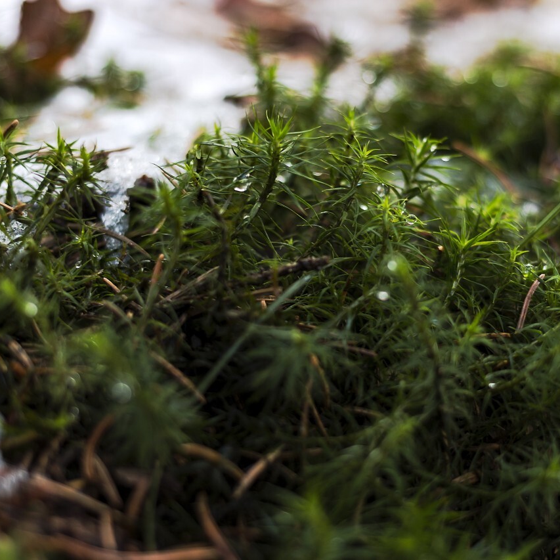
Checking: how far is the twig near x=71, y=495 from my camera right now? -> About 16.1 cm.
